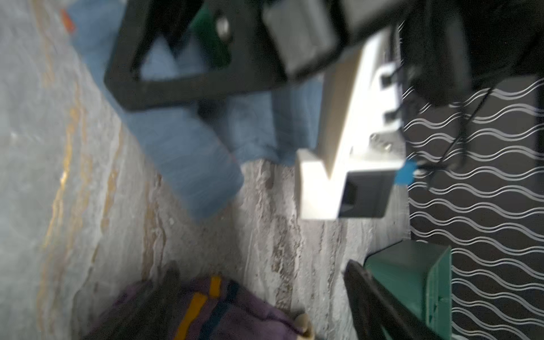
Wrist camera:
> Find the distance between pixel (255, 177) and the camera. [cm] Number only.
16.5
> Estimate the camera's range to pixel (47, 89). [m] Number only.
0.085
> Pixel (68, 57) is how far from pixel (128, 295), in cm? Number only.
11.7
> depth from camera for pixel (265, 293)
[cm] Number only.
17.2
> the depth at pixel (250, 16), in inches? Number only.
2.4
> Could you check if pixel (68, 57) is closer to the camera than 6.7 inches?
yep
